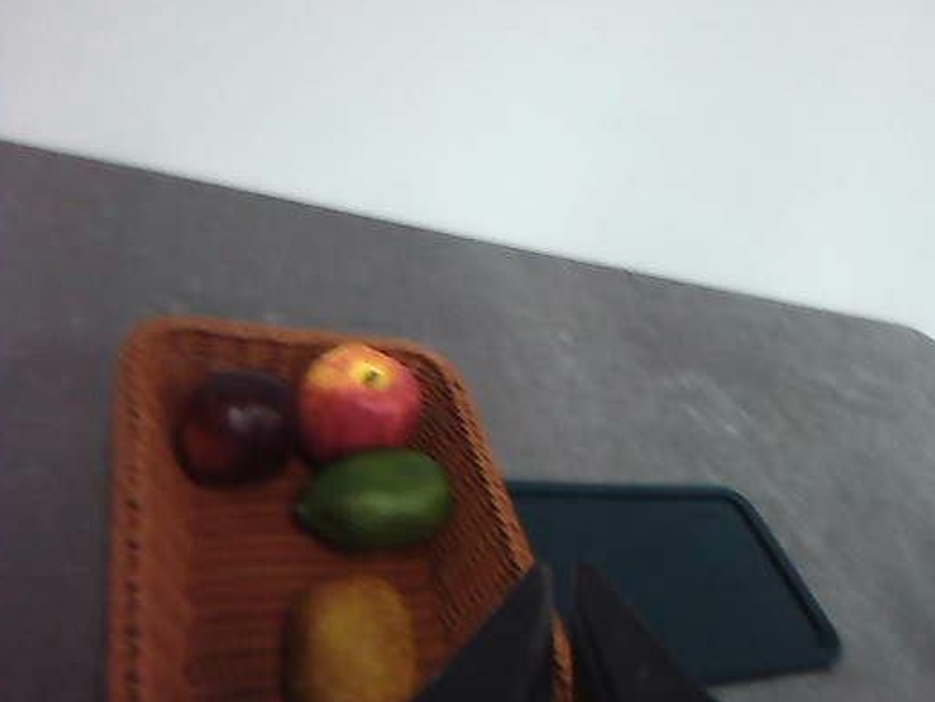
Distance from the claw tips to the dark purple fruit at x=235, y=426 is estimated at thirty-five centimetres.
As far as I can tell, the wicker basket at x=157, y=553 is thirty-six centimetres from the camera.
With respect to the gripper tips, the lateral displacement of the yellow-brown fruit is nine centimetres left.
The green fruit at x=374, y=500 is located thirty-two centimetres from the end effector's fingertips.
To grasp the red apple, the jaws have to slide left.
